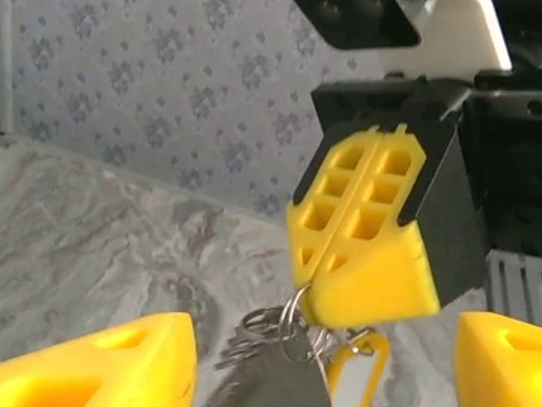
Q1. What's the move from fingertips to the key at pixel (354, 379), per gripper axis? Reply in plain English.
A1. Move the gripper 11 millimetres to the right, 98 millimetres down and 78 millimetres forward.

